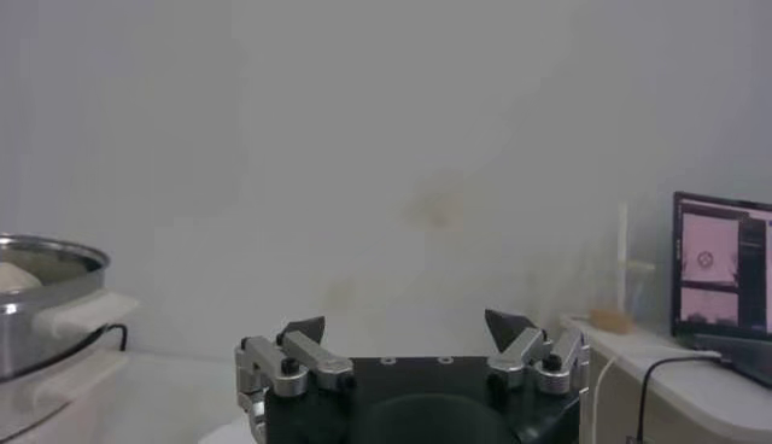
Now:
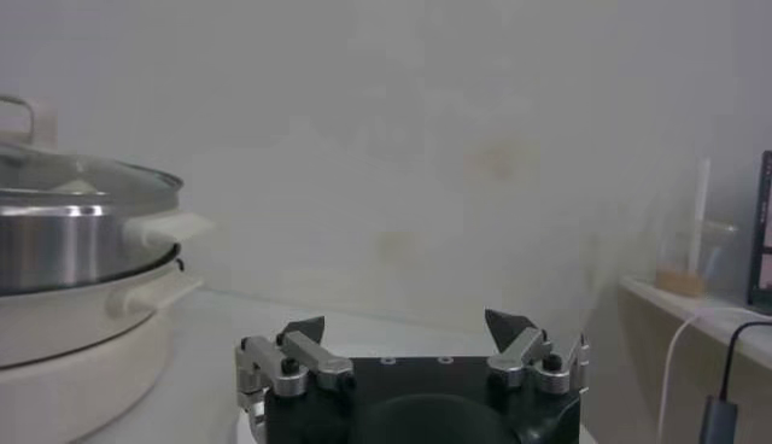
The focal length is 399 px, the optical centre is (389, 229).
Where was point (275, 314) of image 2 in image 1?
[219, 371]
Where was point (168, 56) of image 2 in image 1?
[108, 125]
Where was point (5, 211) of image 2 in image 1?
out of view
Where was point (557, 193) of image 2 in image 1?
[493, 239]
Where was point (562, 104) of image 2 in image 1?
[491, 156]
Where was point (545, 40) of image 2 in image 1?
[471, 99]
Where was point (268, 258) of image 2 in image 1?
[214, 317]
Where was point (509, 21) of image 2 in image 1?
[436, 83]
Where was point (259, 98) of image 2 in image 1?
[201, 162]
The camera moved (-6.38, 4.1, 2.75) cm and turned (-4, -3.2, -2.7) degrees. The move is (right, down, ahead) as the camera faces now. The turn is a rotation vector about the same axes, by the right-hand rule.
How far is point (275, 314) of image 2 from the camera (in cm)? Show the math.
Match in image 1: (219, 371)
Lens distortion: small
Without the rotation = (219, 371) rotated by (4, 3.2, 2.7) degrees = (242, 330)
Parallax in x = 242 - 275 = -33 px
Pixels from centre = 242 - 389 = -147 px
Depth = (focal length · move right - pixels from centre · move ahead) / parallax = (399 · (-6.38) - (-147) · 2.75) / (-33) = (-2545.62 - (-404.25)) / (-33) = -2141.37 / (-33) = 64.9 cm
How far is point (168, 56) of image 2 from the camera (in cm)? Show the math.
Match in image 1: (108, 125)
Lens distortion: small
Without the rotation = (108, 125) rotated by (4, 3.2, 2.7) degrees = (140, 87)
Parallax in y = 87 - 56 = 31 px
Pixels from centre = 87 - 229 = -142 px
Depth = (focal length · move down - pixels from centre · move ahead) / parallax = (399 · 4.1 - (-142) · 2.75) / 31 = (1635.9 - (-390.5)) / 31 = 2026.4 / 31 = 65.4 cm
